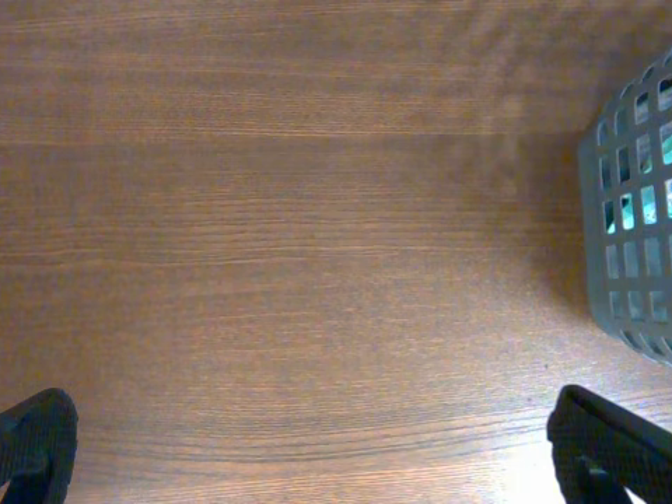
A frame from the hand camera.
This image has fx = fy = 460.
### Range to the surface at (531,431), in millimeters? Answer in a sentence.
The camera is separated from the surface at (531,431) by 384 millimeters.

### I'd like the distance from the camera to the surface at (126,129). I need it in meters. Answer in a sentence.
The camera sees the surface at (126,129) at a depth of 0.379 meters.

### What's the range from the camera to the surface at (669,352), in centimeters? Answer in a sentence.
The surface at (669,352) lies at roughly 31.1 centimeters from the camera.

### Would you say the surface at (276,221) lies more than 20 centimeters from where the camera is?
Yes.

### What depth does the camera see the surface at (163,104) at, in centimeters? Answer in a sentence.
Seen from the camera, the surface at (163,104) lies at a depth of 38.4 centimeters.

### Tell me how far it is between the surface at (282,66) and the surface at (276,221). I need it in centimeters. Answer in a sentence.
The surface at (282,66) and the surface at (276,221) are 13.8 centimeters apart.

